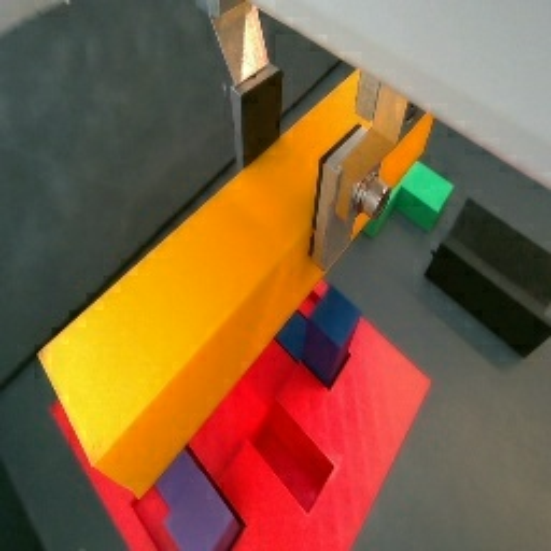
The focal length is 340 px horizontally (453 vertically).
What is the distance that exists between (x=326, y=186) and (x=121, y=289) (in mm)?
83

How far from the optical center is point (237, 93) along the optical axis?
0.463ft

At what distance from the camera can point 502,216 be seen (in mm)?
436

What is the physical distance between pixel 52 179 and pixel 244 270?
31.9cm

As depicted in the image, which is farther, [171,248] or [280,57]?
[280,57]

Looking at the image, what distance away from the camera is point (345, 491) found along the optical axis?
0.253 m

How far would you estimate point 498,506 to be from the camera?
295 millimetres

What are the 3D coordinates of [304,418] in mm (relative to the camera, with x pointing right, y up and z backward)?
(29, -87, -276)

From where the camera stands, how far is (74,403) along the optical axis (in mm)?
110

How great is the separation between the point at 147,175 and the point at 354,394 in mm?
303

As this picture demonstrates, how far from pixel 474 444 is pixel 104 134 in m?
0.456

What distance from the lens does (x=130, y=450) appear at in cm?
11.4

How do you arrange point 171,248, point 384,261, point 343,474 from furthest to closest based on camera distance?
1. point 384,261
2. point 343,474
3. point 171,248

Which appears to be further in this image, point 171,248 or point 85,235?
point 85,235

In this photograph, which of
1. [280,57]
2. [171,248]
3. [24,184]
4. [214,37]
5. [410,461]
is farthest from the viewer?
[280,57]

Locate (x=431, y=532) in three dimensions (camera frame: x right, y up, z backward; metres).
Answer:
(0.140, -0.165, -0.287)

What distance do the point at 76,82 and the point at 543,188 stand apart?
59.6 centimetres

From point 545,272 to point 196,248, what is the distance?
40.6 cm

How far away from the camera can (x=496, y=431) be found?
1.055 feet

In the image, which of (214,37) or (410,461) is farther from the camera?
(214,37)

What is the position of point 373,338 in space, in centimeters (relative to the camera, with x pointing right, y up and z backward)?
(9.5, -4.2, -30.5)

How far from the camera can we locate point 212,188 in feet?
1.507

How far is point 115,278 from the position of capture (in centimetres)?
40.0
